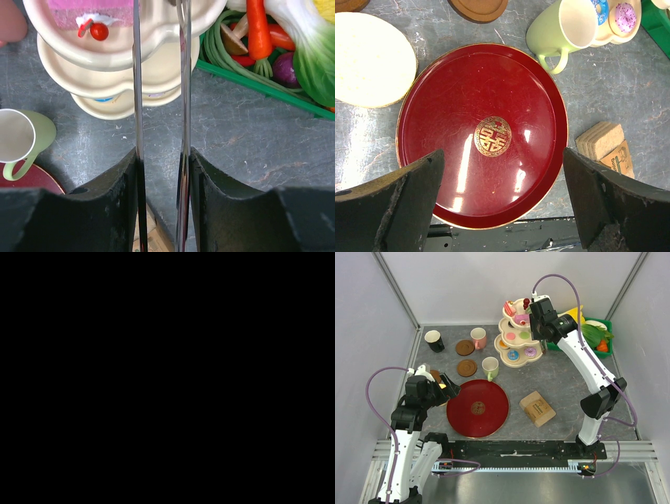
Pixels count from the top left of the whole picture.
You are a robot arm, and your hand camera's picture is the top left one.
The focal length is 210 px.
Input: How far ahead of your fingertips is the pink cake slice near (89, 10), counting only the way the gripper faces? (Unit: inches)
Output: 3.1
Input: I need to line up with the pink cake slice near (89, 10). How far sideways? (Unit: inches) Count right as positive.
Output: -2.1
